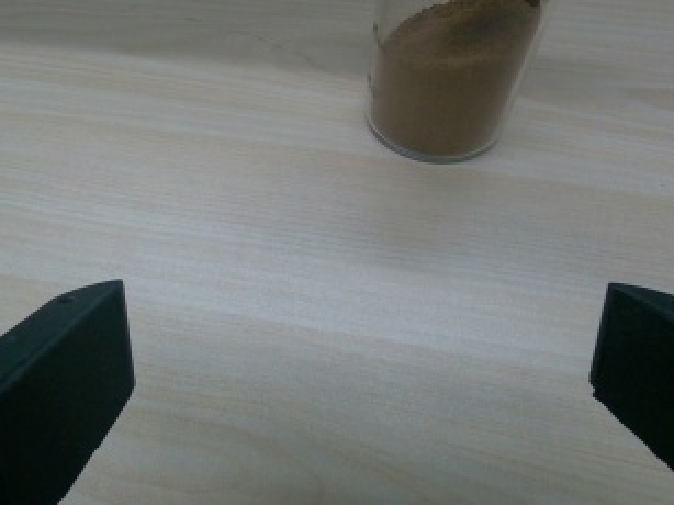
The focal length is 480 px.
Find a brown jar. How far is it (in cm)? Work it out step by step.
Pixel: (453, 75)
Edge pixels: (369, 82), (519, 82)
Apparent size = 519 - 369 = 150 px
Real size ~ 5.5 cm
Distance from the camera = focal length * real size / apparent size = 480 * 5.5 / 150 = 17.6 cm
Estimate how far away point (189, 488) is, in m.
0.13
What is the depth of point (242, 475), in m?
0.13
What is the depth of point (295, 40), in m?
0.25
